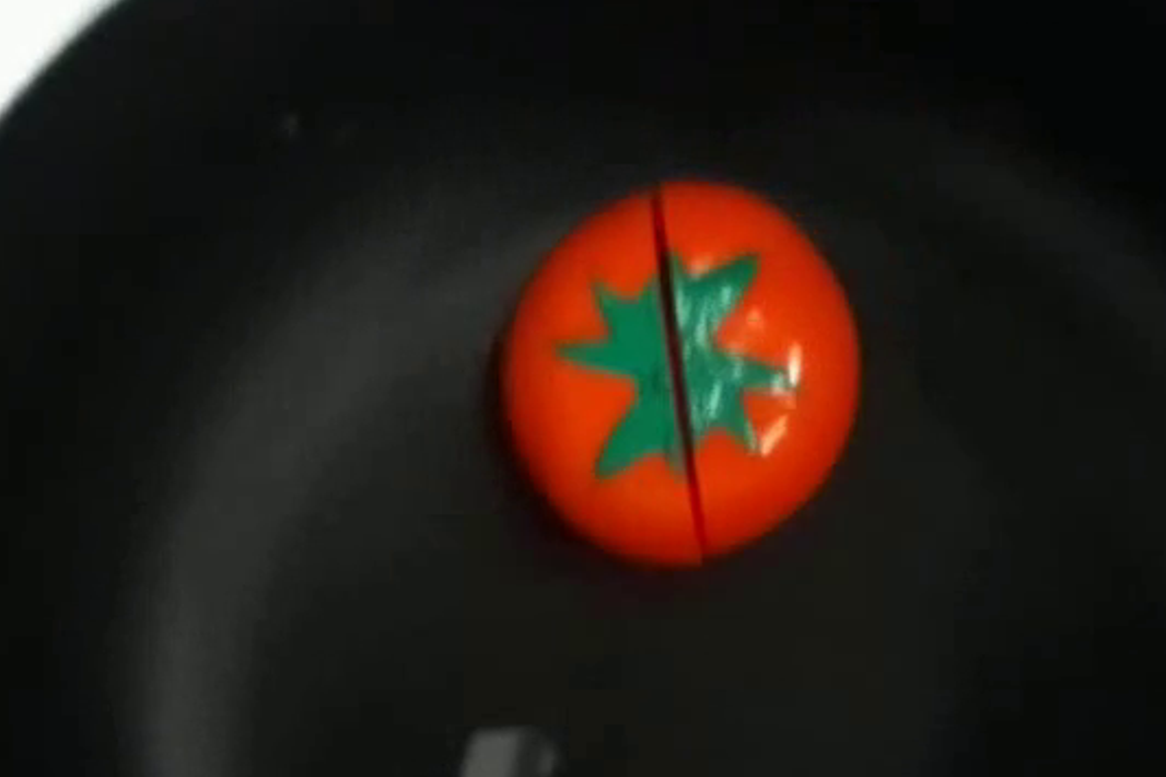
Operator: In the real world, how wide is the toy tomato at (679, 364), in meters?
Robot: 0.058m
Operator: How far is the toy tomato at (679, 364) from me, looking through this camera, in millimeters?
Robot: 249mm
